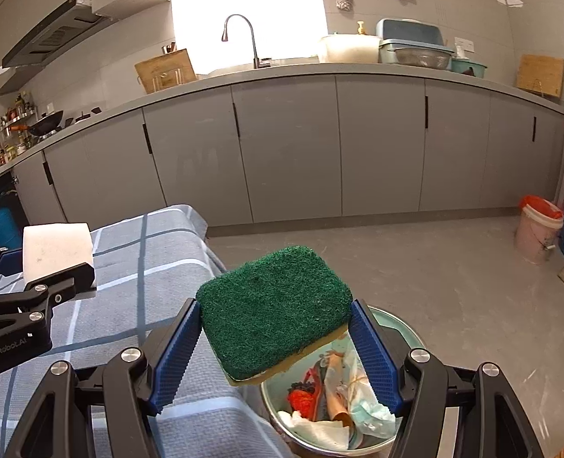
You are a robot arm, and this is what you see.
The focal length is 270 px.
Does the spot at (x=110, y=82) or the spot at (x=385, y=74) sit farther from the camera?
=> The spot at (x=110, y=82)
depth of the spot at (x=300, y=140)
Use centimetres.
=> 107.3 cm
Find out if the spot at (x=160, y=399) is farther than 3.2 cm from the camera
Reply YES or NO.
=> YES
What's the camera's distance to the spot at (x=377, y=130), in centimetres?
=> 103.2 cm
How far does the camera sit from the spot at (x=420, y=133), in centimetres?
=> 101.9 cm
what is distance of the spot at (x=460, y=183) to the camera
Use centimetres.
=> 112.5 cm
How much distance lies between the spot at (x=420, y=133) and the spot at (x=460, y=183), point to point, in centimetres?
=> 36.2 cm
